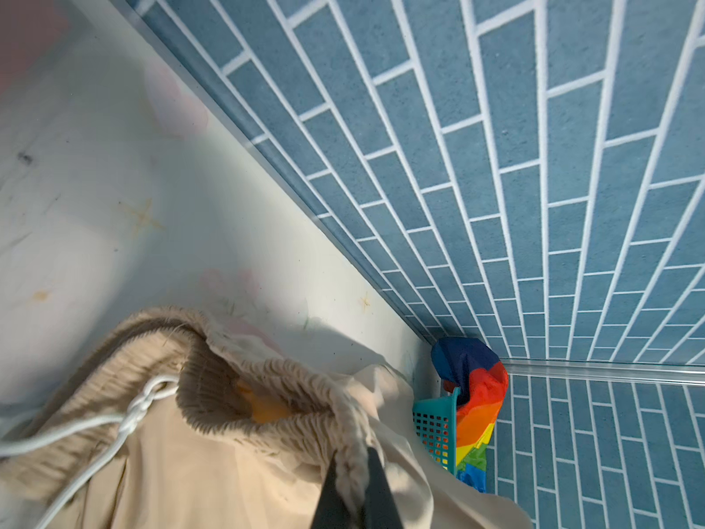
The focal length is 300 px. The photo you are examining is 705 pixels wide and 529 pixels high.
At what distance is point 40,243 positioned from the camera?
171mm

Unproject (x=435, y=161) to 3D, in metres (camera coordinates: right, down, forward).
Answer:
(0.084, -0.096, 0.308)

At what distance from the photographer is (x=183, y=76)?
0.859 ft

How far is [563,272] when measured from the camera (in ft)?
1.398

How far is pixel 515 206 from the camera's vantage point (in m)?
0.337

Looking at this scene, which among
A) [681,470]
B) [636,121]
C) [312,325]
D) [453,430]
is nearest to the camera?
[636,121]

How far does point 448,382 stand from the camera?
2.106 feet

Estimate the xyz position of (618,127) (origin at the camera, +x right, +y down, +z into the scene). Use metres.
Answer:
(0.213, -0.102, 0.245)

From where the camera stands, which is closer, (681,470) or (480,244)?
(480,244)

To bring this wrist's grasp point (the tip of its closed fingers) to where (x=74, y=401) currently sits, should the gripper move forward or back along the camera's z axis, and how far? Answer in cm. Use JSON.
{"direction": "forward", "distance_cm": 7.2}

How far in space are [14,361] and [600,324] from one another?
2.449 feet

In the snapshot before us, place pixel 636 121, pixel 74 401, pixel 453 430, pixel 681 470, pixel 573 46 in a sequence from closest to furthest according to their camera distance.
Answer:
pixel 74 401 → pixel 573 46 → pixel 636 121 → pixel 453 430 → pixel 681 470

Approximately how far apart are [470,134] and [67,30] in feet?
0.977

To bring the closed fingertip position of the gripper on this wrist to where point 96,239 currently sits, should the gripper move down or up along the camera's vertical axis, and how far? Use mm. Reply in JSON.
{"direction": "up", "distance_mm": 73}

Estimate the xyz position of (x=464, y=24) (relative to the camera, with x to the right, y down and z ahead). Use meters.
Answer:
(0.077, -0.153, 0.215)

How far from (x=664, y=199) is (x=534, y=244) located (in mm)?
120

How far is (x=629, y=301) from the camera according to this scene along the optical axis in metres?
0.458

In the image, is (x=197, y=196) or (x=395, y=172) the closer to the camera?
(x=197, y=196)

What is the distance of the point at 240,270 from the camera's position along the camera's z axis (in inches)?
11.26

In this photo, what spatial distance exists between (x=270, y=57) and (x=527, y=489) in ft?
3.007

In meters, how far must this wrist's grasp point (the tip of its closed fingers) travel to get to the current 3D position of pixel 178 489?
0.177

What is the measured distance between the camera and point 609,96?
0.229m

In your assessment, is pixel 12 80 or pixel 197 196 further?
pixel 197 196

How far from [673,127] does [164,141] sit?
394 millimetres

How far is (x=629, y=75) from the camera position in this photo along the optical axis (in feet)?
0.708

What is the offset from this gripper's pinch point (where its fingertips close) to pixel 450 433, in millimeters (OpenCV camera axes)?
(171, 219, 409)

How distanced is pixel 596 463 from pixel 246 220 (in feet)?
2.857
